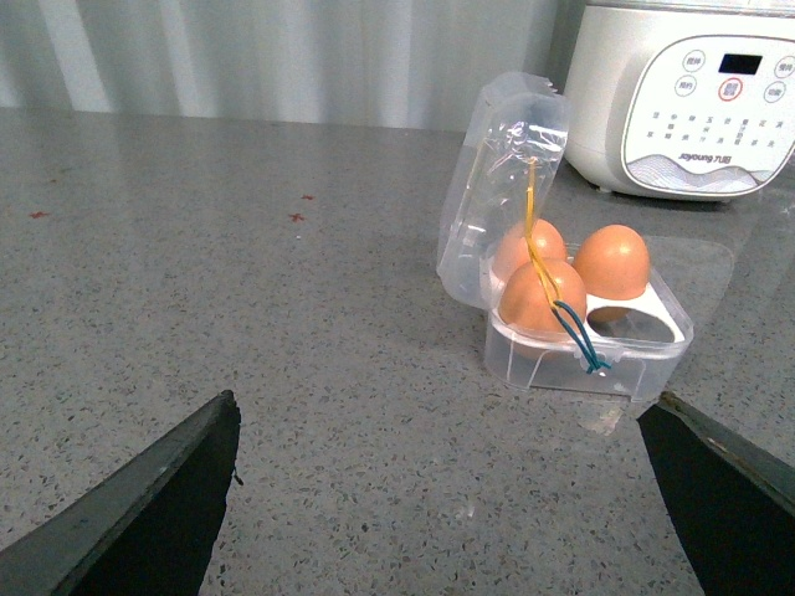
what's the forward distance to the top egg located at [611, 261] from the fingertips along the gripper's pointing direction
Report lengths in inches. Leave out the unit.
6.5

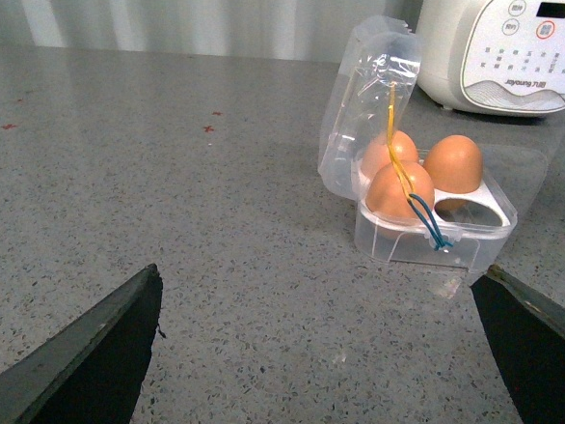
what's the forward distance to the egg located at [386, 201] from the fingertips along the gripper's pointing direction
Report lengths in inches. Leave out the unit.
4.9

